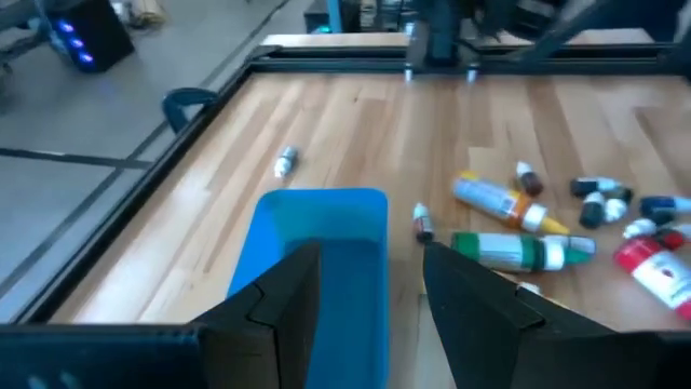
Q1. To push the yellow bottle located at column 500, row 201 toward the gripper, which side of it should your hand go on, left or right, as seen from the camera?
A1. right

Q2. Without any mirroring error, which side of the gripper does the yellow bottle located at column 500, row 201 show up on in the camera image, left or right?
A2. right

